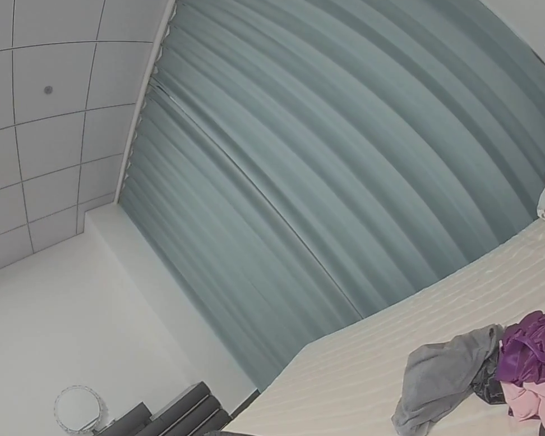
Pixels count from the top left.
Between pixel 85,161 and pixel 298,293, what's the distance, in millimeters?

2322 mm

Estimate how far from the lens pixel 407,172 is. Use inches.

62.3 in

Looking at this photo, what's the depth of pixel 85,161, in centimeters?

249.7 cm

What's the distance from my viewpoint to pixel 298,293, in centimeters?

220.9 cm

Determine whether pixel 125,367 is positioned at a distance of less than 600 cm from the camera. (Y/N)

Y

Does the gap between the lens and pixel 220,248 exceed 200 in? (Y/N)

N

